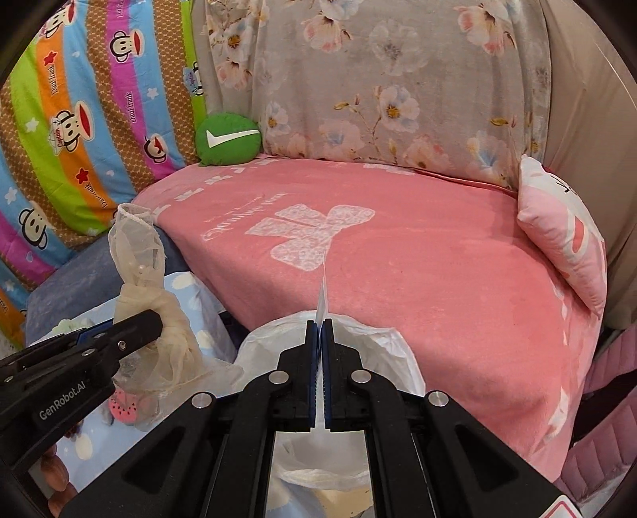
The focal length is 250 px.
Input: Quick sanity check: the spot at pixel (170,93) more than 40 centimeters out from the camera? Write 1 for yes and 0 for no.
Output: 1
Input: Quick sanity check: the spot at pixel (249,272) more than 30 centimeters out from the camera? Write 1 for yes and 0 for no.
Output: 1
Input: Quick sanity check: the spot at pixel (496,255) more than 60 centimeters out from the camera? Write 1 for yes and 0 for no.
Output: 0
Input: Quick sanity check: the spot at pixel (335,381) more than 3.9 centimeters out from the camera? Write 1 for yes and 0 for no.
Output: 1
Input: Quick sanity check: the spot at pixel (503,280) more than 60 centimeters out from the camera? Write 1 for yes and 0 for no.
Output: 0
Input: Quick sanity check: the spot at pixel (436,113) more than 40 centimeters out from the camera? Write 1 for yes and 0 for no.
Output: 1
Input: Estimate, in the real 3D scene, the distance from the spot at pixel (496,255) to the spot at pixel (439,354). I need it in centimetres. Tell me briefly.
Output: The distance is about 26.9 centimeters.
